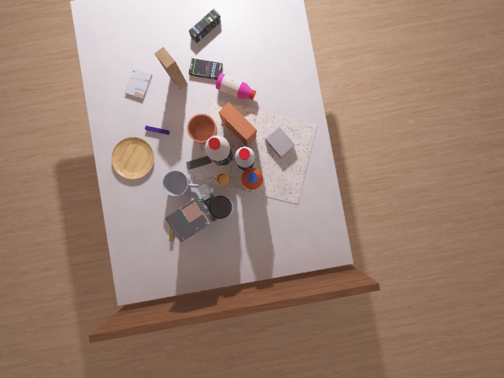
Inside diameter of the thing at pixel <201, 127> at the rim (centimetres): 7.8 cm
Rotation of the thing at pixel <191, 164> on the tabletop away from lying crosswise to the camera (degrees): 16°
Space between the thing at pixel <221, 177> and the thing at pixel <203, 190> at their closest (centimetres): 3.1 cm
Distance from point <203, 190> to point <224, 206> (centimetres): 9.5 cm
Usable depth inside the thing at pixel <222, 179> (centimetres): 3.6 cm
